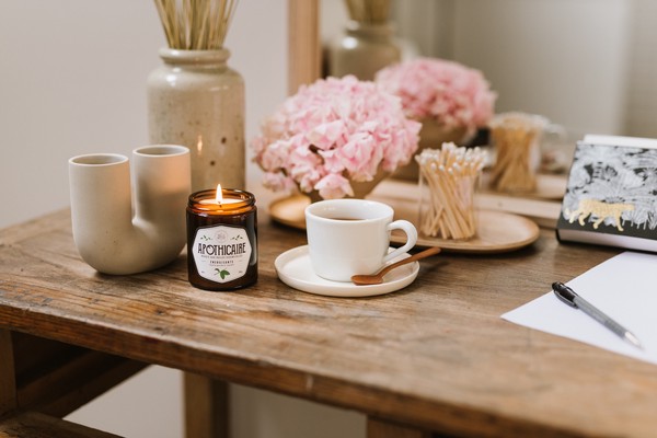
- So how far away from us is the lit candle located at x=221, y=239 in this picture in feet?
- 3.8ft
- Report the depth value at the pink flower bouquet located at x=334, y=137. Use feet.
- 4.3ft
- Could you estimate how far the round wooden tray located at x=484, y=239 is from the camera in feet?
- 4.3ft
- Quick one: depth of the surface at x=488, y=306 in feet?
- 3.7ft
